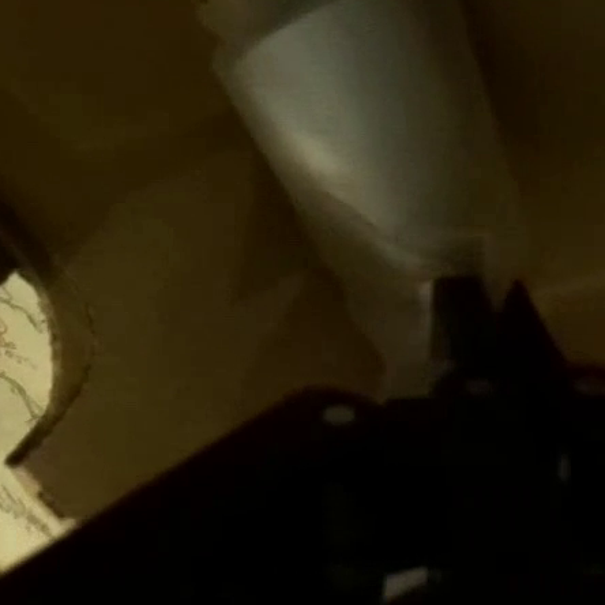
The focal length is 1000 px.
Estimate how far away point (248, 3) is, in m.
0.170
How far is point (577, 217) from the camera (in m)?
0.200
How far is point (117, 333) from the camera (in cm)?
16.9
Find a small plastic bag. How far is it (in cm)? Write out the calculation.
Location: (345, 61)
Edges: (280, 178), (479, 70)
Size in pixels = sqrt((479 - 280)^2 + (178 - 70)^2) = 226 px
Real size ≈ 3.9 cm
Distance = focal length * real size / size in pixels = 1000 * 3.9 / 226 = 17.3 cm
